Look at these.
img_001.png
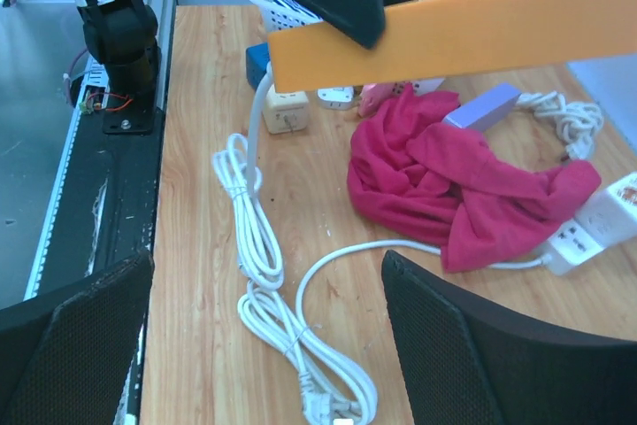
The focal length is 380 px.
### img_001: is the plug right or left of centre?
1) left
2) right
2) right

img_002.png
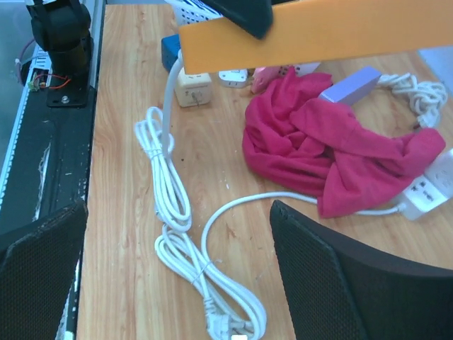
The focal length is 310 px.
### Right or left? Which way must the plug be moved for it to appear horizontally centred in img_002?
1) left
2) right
1) left

